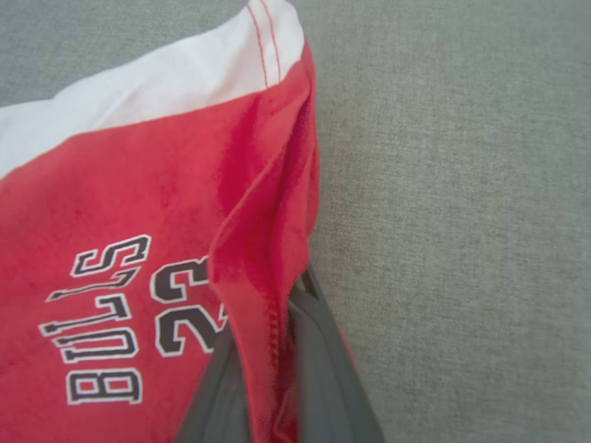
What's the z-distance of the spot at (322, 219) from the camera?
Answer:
Maybe 11.4 centimeters.
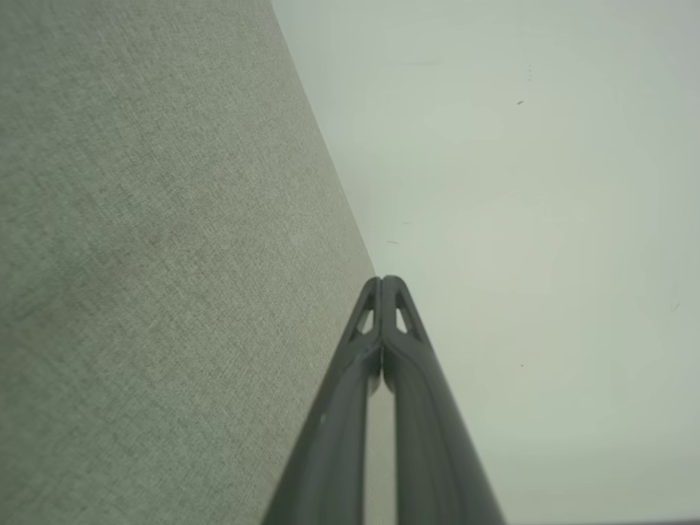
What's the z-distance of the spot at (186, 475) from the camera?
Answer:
Maybe 16.7 centimeters.
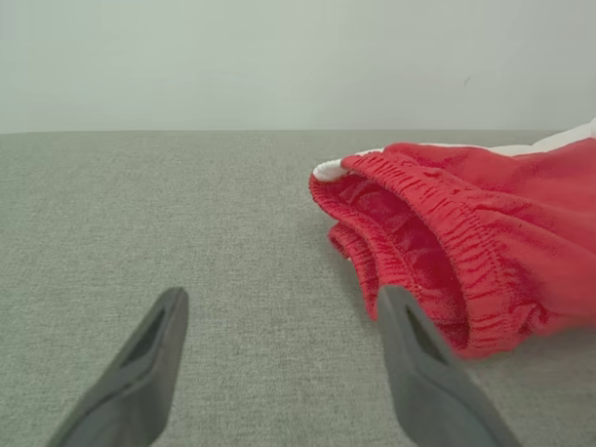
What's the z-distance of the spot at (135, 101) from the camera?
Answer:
Maybe 58.6 centimeters.
